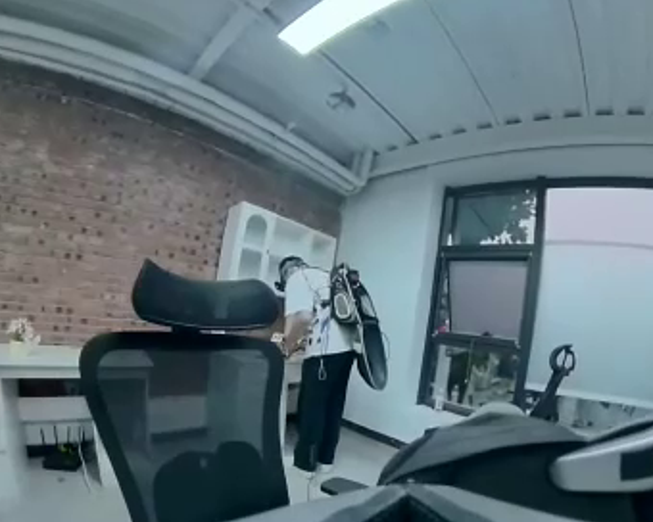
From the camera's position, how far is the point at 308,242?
2710mm

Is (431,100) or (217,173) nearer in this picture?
(431,100)

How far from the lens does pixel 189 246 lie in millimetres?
2271

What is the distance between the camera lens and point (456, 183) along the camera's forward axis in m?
2.63

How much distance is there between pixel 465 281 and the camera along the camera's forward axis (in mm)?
2393

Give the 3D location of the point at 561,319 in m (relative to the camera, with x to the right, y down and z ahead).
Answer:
(1.757, 0.351, 1.703)

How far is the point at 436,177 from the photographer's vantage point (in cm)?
259.5

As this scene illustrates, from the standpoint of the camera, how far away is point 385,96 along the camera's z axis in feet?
7.34

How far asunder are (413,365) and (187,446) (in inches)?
83.57

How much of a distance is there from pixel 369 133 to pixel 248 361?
2.52m

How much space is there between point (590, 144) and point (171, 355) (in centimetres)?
266.7

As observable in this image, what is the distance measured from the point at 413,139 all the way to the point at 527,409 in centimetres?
258.0

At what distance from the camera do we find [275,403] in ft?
2.57

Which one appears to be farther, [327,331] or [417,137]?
[417,137]

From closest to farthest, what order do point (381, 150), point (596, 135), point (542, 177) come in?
point (596, 135) → point (542, 177) → point (381, 150)

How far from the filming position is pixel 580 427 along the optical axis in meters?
1.37

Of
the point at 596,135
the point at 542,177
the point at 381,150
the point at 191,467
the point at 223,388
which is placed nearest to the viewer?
the point at 191,467

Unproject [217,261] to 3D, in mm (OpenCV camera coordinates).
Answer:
(-874, -14, 2415)

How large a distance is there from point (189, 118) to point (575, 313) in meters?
3.32

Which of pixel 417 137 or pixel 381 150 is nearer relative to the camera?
pixel 417 137

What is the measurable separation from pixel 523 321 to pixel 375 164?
6.862 feet

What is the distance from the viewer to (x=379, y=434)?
2300 mm

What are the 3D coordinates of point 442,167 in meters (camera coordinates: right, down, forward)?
(0.994, -0.880, 2.522)
